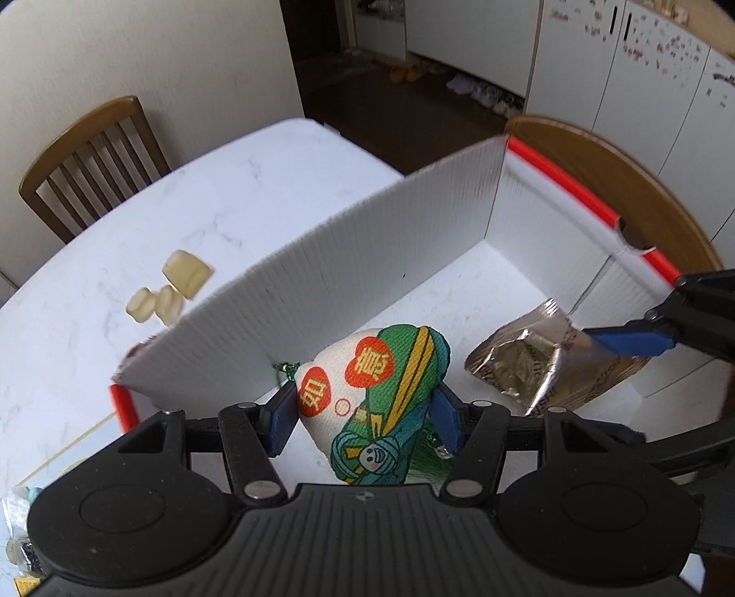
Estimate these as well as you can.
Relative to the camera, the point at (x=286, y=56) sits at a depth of 93 cm.
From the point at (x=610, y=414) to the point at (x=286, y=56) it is 128 cm.
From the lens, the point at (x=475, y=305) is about 26 cm away.
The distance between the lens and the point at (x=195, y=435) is 9 cm.
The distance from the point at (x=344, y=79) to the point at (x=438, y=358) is 259 cm.
